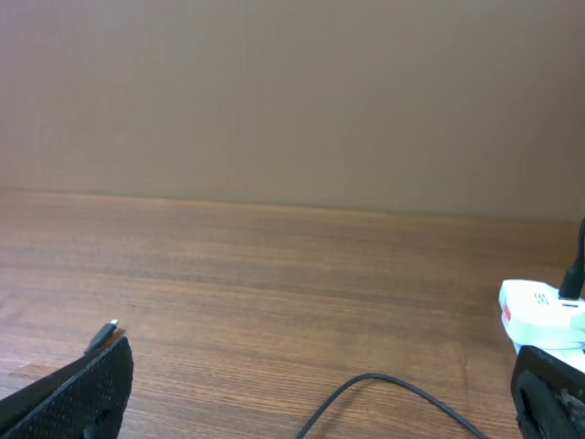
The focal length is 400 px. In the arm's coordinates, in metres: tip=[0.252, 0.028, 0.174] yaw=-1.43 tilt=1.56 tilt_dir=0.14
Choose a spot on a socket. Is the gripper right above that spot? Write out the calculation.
Socket: pixel (551, 310)
Where the gripper would land: below the picture
Offset right in the picture ≈ 0.182 m
Offset up in the picture ≈ 0.183 m
Picture right, in the arm's axes = (cos(yaw), sin(yaw)) = (cos(-1.43), sin(-1.43)) = (0.140, -0.990)
Picture up, in the arm's axes = (-sin(yaw), cos(yaw)) = (0.990, 0.140)
Move = offset right × picture right + offset up × picture up = 0.182 × (0.140, -0.990) + 0.183 × (0.990, 0.140) = (0.207, -0.155) m
New position = tip + move = (0.252, 0.028) + (0.207, -0.155) = (0.459, -0.127) m
Distance to move = √(0.207² + (-0.155)²) = 0.259 m
Lined up (within 0.02 m)? 0.259 ≥ 0.02, so no
